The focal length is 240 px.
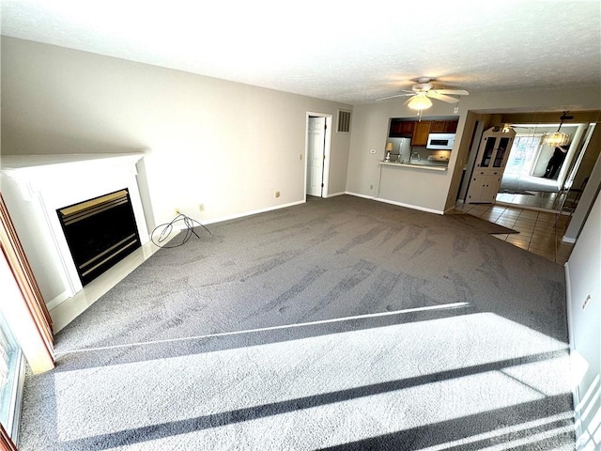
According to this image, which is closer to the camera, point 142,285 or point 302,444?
point 302,444

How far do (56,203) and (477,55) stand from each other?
428 centimetres

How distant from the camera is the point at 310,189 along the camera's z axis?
6629 mm

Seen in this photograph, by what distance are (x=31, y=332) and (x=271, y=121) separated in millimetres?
4338

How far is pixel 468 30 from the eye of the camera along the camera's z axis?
1.86 m

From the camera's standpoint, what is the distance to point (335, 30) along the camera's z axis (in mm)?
1938

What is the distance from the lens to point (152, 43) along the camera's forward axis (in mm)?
2359

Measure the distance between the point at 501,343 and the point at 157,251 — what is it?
394 cm

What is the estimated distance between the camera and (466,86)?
151 inches

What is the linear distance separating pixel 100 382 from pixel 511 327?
327cm

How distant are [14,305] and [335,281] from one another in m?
2.54

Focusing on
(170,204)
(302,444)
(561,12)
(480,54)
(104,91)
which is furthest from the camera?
(170,204)

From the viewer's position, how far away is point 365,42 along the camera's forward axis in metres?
2.17

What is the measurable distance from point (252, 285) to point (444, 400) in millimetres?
1895

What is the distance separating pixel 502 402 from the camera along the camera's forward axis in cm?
152

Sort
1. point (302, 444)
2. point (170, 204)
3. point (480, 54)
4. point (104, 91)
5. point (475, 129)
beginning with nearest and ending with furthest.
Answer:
point (302, 444)
point (480, 54)
point (104, 91)
point (170, 204)
point (475, 129)

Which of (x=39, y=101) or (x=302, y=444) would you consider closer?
(x=302, y=444)

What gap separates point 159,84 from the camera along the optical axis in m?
3.24

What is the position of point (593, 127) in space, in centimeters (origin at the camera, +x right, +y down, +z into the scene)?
(706, -237, 574)

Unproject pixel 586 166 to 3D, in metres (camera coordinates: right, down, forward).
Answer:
(7.35, -1.51, 6.11)

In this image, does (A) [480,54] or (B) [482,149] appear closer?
(A) [480,54]

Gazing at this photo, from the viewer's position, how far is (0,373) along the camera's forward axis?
1386mm

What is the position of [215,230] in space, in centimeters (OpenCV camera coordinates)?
(-144, 9, 403)
